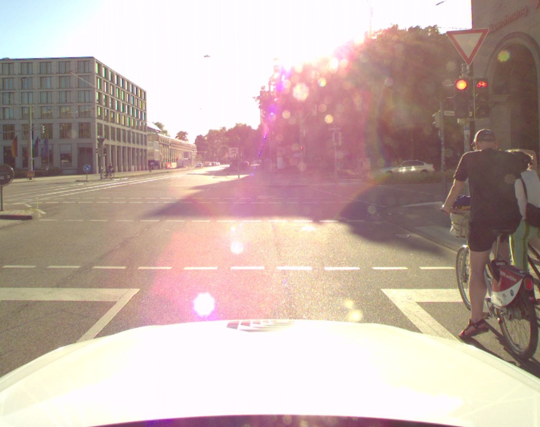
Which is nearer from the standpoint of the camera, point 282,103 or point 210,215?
point 210,215

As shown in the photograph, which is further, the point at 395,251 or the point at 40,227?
the point at 40,227

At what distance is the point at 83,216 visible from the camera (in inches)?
485

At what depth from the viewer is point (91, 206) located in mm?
15047

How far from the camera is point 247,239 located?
8.62 metres

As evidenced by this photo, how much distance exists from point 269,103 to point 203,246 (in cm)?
4074

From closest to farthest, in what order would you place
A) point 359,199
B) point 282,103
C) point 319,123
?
1. point 359,199
2. point 319,123
3. point 282,103

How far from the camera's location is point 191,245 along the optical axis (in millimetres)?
8130

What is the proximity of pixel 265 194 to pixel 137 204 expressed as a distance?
21.2 feet

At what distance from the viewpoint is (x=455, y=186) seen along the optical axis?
13.6ft

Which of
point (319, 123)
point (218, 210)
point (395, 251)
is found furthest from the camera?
point (319, 123)

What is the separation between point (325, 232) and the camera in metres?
9.58

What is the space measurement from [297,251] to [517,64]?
11.1 meters

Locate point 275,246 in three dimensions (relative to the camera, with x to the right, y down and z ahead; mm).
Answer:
(69, 595, 7951)

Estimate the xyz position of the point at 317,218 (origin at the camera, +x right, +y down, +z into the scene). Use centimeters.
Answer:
(130, 10, 1204)

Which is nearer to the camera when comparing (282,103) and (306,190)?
(306,190)

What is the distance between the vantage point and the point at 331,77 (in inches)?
1755

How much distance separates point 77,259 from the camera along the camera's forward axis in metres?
6.86

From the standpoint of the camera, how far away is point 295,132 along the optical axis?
151 ft

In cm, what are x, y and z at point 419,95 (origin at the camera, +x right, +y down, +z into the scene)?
(1492, -1175, 4159)

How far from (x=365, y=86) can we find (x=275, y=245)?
3731cm

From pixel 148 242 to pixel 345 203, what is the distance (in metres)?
9.28

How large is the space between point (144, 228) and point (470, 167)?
7871 millimetres
